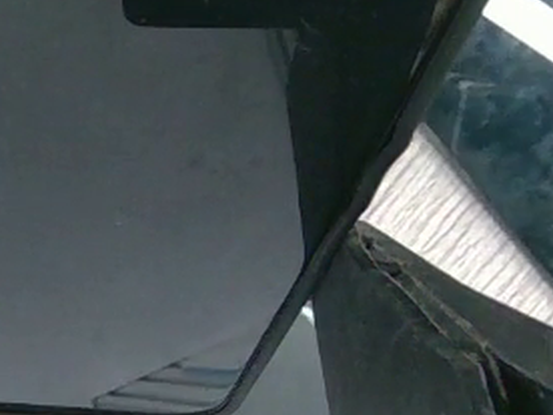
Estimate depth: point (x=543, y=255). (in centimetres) 27.0 cm
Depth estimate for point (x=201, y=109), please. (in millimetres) 107 mm
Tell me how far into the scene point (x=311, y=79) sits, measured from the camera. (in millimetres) 105 mm
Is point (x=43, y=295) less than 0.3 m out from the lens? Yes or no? yes
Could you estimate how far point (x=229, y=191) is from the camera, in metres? 0.122 m
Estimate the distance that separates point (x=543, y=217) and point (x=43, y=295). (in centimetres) 17.1 cm
